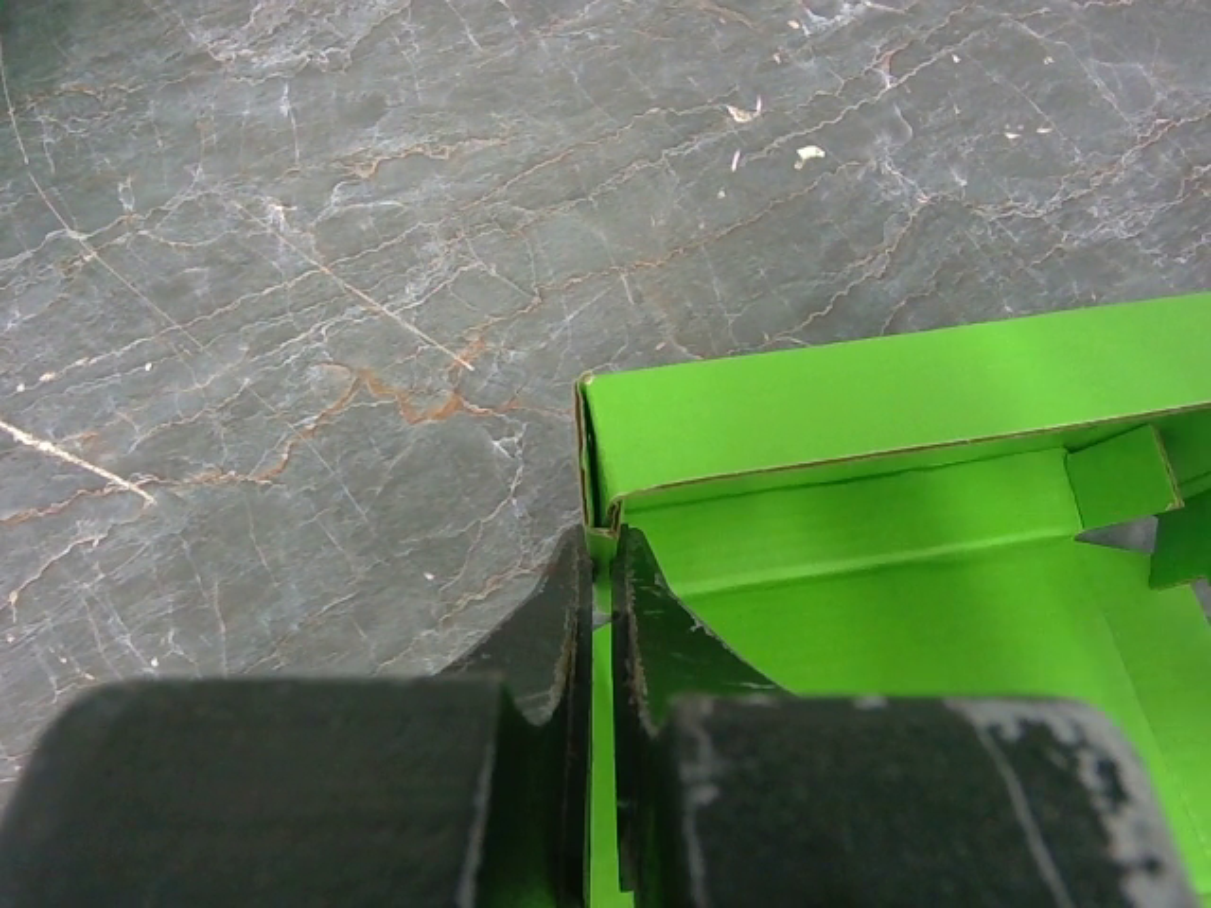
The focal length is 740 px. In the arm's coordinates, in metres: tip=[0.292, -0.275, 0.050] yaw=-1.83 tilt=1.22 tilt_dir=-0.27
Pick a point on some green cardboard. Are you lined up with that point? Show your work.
Green cardboard: pixel (867, 509)
Spot straight below the gripper: (605, 552)
Error right in the picture ≈ 0.065 m
Error up in the picture ≈ 0.016 m
Picture right, in the arm's axes = (cos(yaw), sin(yaw)) = (cos(-1.83), sin(-1.83)) = (-0.256, -0.967)
Picture up, in the arm's axes = (-sin(yaw), cos(yaw)) = (0.967, -0.256)
Move = error right × picture right + error up × picture up = 0.065 × (-0.256, -0.967) + 0.016 × (0.967, -0.256) = (-0.001, -0.067) m
New position = tip + move = (0.292, -0.275) + (-0.001, -0.067) = (0.291, -0.342) m
Distance to move = √((-0.001)² + (-0.067)²) = 0.067 m
Lined up (within 0.02 m)? 0.067 ≥ 0.02, so no
